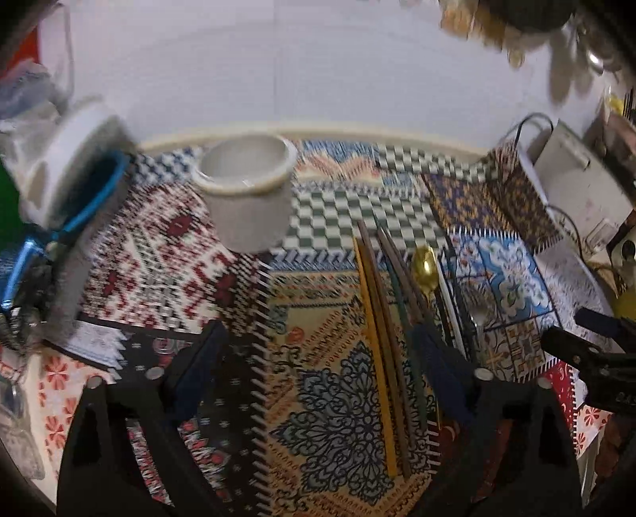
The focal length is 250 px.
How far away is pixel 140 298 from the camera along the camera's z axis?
0.644ft

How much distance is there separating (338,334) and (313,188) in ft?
0.607

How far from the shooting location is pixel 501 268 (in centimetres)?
25.3

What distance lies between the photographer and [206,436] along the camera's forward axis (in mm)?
137

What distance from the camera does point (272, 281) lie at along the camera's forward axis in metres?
0.224

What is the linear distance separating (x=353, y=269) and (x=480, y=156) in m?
0.367

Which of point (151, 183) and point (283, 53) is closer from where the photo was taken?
point (283, 53)

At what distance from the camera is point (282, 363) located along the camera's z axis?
0.595 feet

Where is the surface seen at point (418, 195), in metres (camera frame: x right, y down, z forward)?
(0.142, -0.087, 0.319)

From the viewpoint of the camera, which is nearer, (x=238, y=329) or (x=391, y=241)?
(x=238, y=329)

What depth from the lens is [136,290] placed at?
200 millimetres

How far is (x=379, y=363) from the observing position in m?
0.185

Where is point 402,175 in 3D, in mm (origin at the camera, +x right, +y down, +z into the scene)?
(128, -123, 344)

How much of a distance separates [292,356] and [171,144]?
0.344m

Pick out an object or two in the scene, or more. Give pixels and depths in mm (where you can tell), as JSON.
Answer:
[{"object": "white lidded jar", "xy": [68, 167]}, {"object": "cup", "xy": [247, 195], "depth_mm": 173}, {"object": "spoon", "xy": [424, 267], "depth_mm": 228}, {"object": "fork", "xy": [479, 318], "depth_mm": 215}, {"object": "chopsticks", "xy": [382, 338], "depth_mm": 198}]

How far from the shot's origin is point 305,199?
0.290 m

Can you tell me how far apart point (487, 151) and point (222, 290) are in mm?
512

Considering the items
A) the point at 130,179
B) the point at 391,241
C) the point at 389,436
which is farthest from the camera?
the point at 130,179
